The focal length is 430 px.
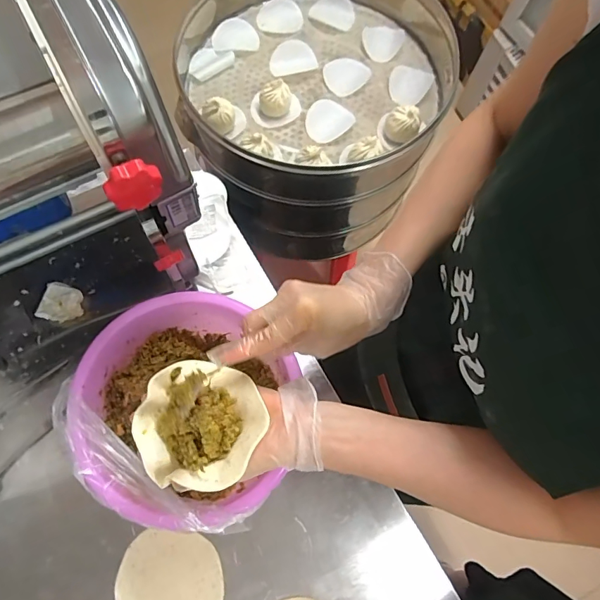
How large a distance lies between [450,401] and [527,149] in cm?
22.6

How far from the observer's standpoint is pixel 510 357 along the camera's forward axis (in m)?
0.288

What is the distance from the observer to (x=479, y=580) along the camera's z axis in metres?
0.878

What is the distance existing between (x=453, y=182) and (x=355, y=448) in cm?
25.7

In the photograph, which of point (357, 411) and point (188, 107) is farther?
point (188, 107)

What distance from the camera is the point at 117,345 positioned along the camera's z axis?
0.535 metres

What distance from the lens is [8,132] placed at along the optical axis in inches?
13.68

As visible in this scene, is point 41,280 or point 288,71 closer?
point 41,280

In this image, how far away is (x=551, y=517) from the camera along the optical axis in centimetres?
31.3

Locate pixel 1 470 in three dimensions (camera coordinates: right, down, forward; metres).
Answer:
(-0.394, 0.226, 0.530)

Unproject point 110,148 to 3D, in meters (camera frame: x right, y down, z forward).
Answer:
(-0.151, -0.118, 0.348)

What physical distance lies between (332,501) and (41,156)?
1.659ft

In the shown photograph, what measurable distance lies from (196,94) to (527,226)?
793mm

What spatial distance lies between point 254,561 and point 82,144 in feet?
1.658

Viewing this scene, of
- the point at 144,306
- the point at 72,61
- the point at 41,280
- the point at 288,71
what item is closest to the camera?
the point at 72,61

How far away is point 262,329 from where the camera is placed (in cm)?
37.3

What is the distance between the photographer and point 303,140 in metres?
0.874

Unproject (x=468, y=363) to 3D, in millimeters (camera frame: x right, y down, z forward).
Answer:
(126, 49, 334)

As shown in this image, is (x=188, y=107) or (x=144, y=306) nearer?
(x=144, y=306)

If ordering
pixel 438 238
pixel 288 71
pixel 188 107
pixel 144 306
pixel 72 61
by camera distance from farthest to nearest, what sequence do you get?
pixel 288 71 > pixel 188 107 > pixel 144 306 > pixel 438 238 > pixel 72 61

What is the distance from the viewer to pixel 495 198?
30.9 cm

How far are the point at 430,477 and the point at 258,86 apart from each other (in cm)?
82.2

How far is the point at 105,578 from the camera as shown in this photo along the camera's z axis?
51.1 cm
